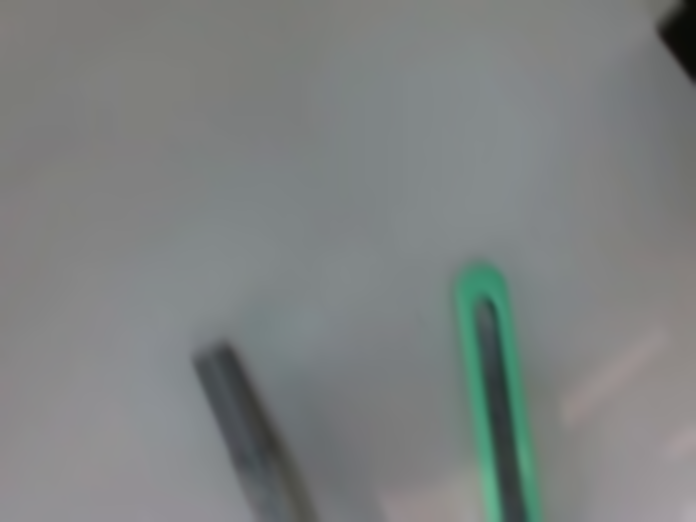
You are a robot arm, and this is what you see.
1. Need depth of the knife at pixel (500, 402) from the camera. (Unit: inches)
It's about 7.5 inches away.
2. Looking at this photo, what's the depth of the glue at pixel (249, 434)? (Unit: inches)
7.2 inches, roughly.
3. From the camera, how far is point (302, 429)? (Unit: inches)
7.5 inches from the camera.
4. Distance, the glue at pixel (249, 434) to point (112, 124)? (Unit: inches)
It comes to 4.0 inches.
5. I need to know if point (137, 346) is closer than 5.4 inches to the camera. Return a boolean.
False
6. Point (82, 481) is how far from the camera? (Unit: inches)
Roughly 7.3 inches from the viewpoint.
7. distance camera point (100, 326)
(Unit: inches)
7.6 inches.
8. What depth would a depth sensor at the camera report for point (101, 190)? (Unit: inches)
Depth: 7.8 inches.
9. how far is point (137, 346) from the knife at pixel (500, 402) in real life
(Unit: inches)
4.2 inches
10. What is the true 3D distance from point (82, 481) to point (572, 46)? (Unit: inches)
About 7.6 inches, straight-line.
